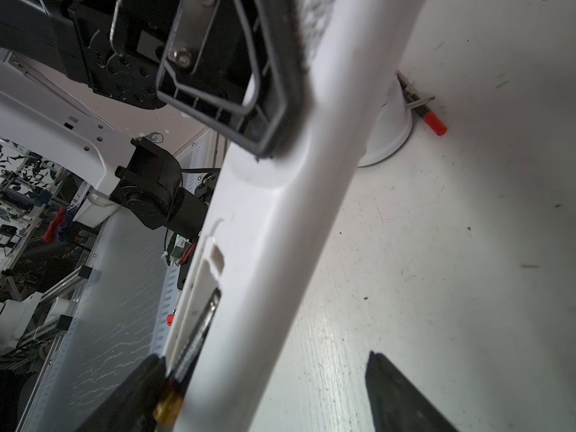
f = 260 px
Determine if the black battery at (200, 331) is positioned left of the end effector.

yes

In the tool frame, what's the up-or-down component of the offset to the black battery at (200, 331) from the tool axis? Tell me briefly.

Roughly 2.3 centimetres up.

